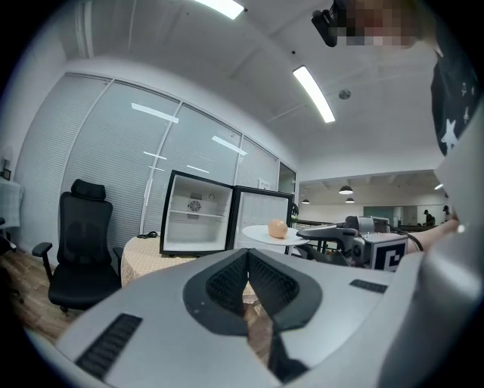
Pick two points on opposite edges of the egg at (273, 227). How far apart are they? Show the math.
Actual span ≈ 4.2 cm
Endpoints: (267, 226), (286, 231)
Span in pixels = √((286 − 267)² + (231 − 226)²) = 20 px
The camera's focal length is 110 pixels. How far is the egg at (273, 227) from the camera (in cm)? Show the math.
Distance from the camera = focal length × actual span / span in pixels = 110 × 4.2 / 20 = 23.1 cm
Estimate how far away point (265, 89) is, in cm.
187.6
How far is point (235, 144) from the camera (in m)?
1.770
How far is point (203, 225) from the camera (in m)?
0.847
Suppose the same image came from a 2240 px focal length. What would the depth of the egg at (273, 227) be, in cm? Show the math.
Distance from the camera = focal length × actual span / span in pixels = 2240 × 4.2 / 20 = 470.4 cm
